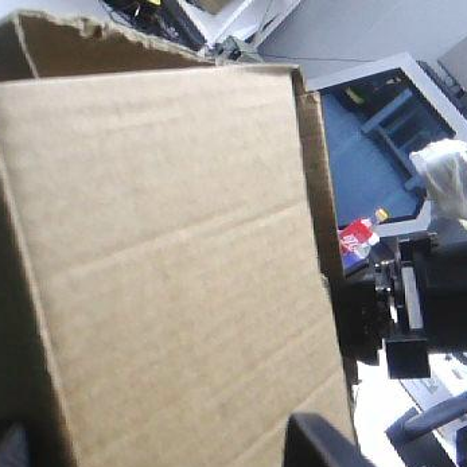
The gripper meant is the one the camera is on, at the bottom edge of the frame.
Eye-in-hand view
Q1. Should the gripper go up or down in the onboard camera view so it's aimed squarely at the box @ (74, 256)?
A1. Up.

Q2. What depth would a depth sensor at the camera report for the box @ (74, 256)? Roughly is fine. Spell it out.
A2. Five inches.

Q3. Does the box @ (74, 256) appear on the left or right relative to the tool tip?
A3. Left.

